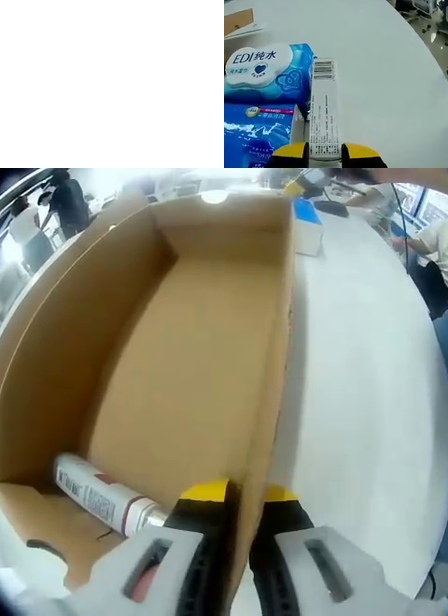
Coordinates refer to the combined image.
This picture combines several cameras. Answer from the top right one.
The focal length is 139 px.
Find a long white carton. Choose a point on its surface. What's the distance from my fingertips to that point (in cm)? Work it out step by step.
Where the fingertips would meet: pixel (329, 139), depth: about 12.8 cm
Long white carton: pixel (325, 112), depth: about 12.1 cm
Ahead = object depth - fingertip depth = 12.1 - 12.8 = -0.7 cm
Right of the fingertips: about -0.5 cm
Down from the fingertips: about -2.9 cm
Straight-line distance = sqrt(ahead^2 + right^2 + down^2) = sqrt((-0.7)^2 + (-0.5)^2 + (-2.9)^2) = 3.0 cm
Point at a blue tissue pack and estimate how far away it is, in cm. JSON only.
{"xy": [247, 136], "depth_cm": 11.5}
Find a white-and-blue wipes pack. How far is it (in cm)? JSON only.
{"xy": [266, 74], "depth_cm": 15.8}
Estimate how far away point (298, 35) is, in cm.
31.8
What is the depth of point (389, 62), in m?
0.243
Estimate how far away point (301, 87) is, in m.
0.158
